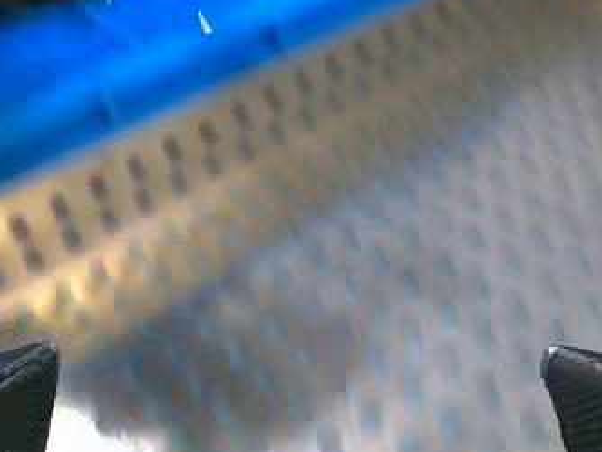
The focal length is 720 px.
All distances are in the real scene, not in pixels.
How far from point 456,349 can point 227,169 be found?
0.11 meters

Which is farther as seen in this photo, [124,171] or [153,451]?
[124,171]

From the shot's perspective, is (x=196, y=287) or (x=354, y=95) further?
(x=354, y=95)

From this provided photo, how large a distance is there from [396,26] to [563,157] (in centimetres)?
8.1

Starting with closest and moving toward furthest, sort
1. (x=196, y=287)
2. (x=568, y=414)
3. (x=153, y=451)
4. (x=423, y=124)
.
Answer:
(x=568, y=414), (x=153, y=451), (x=196, y=287), (x=423, y=124)

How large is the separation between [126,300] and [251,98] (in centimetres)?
8.6

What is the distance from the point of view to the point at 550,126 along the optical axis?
0.29m

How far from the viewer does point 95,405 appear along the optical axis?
0.643 feet

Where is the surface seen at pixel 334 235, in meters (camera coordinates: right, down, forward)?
(0.011, 0.004, 0.247)

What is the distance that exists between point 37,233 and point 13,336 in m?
0.04

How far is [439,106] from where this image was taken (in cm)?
30.1

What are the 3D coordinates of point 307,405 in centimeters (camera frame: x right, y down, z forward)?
(0.2, 5.0, 19.5)

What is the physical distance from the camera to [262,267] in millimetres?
236

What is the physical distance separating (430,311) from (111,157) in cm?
11.2

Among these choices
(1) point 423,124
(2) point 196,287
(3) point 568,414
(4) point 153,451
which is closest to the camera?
(3) point 568,414

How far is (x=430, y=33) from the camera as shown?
31.1 cm

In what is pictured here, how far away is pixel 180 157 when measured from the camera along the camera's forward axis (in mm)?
252

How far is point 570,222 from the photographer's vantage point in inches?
9.67

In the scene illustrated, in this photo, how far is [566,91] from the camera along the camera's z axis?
30.3 cm

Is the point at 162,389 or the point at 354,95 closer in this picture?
the point at 162,389

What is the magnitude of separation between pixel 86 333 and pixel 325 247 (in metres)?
0.08

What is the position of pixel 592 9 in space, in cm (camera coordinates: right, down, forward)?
(13.1, -9.7, 35.1)

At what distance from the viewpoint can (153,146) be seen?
0.789ft
